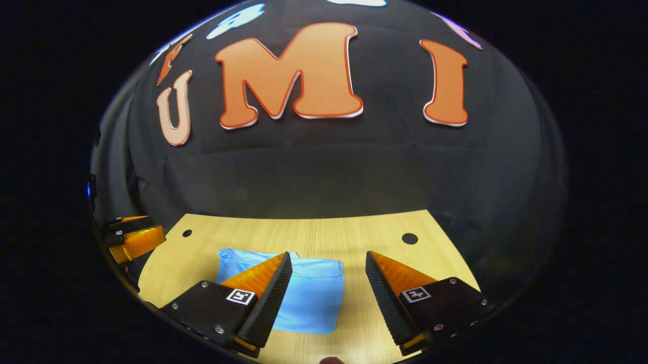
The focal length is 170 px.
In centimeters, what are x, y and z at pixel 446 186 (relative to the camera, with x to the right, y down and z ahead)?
(39.7, 0.2, 42.0)

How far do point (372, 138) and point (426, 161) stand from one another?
6.78 inches

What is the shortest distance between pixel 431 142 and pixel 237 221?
27.21 inches

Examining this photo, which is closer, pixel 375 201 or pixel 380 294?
pixel 380 294

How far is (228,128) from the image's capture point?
1.094 feet

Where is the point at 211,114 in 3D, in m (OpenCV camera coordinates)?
(-0.298, -0.214, 0.308)

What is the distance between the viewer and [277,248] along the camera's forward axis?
414mm

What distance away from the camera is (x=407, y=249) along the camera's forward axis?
36.5cm

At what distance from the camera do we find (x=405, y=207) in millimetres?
495

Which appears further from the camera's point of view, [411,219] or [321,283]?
[411,219]

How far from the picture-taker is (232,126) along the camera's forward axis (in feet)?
1.083

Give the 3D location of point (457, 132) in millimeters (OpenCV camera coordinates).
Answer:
(355, -163, 302)

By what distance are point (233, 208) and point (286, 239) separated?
0.243m

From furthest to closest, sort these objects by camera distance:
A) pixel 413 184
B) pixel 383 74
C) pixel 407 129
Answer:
1. pixel 413 184
2. pixel 407 129
3. pixel 383 74

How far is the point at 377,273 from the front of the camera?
0.101 metres

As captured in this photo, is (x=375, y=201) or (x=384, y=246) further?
(x=375, y=201)

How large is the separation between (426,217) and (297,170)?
1.503 feet

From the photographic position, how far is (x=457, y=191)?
42.4 centimetres

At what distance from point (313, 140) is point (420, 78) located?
312 mm

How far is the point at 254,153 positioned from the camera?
38.0 cm

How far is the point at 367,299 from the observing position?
0.811 feet

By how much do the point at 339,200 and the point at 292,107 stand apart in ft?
1.038

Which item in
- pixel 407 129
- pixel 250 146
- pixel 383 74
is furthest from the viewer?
pixel 250 146
